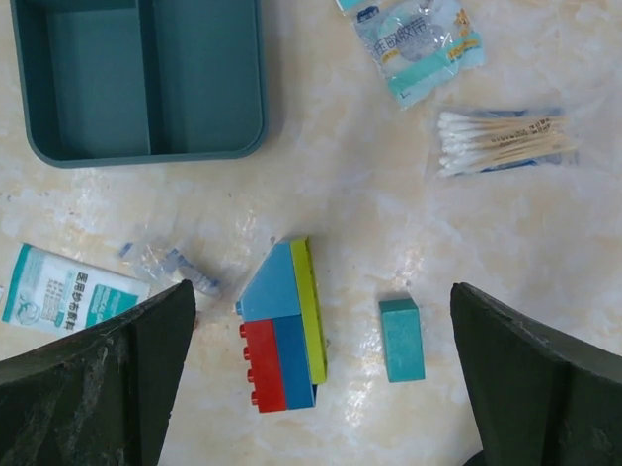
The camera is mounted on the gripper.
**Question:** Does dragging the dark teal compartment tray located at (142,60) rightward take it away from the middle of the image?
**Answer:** No

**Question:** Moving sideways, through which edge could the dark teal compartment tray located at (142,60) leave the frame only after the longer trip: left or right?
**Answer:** Right

